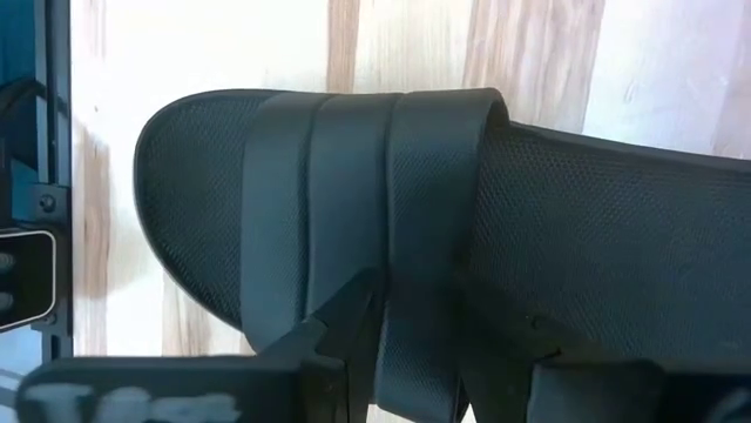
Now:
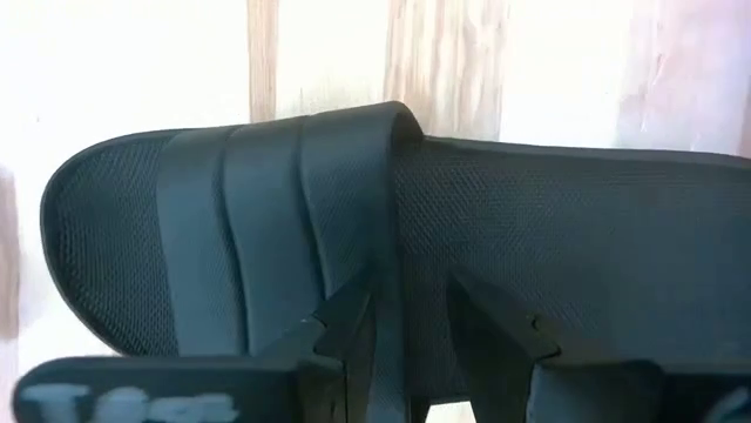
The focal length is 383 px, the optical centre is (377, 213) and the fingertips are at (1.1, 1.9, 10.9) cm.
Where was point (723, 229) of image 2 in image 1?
out of view
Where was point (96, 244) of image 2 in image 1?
[182, 200]
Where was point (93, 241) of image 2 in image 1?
[179, 196]
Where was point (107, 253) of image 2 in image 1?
[191, 210]
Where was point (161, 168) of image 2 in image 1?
[250, 130]
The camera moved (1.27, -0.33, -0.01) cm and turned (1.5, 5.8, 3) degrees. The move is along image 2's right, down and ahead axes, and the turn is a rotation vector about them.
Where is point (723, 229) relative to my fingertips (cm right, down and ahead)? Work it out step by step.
In image 1: out of view, so can't triangulate
Depth by eye ≈ 11.4 cm
Right of the camera ≈ 10.5 cm
Down from the camera ≈ 0.5 cm
From the fingertips = (right, down, depth) - fingertips = (10.5, 0.5, 11.4) - (1.1, 1.9, 10.9) = (9.4, -1.4, 0.5) cm
Is that point where the fingertips would close? no
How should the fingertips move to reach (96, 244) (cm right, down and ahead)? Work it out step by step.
In image 1: (182, 200)
Lens distortion: small
Without the rotation = (182, 200) rotated by (-1.5, -5.8, -3) degrees = (130, 221)
Parallax in x = 130 - 96 = 34 px
Pixels from centre = 130 - 377 = -247 px
Depth = (focal length · move right - pixels from centre · move ahead) / parallax = (383 · 1.27 - (-247) · (-0.01)) / 34 = (486.41 - 2.47) / 34 = 483.94 / 34 = 14.2 cm
Right of the camera = (x - centre x) · depth / focal length = (96 - 377) · 14.2 / 383 = -10.4 cm
Down from the camera = (y - centre y) · depth / focal length = (244 - 213) · 14.2 / 383 = 1.1 cm
From the fingertips = (right, down, depth) - fingertips = (-10.4, 1.1, 14.2) - (1.1, 1.9, 10.9) = (-11.5, -0.8, 3.3) cm
Is that point where the fingertips would close? no
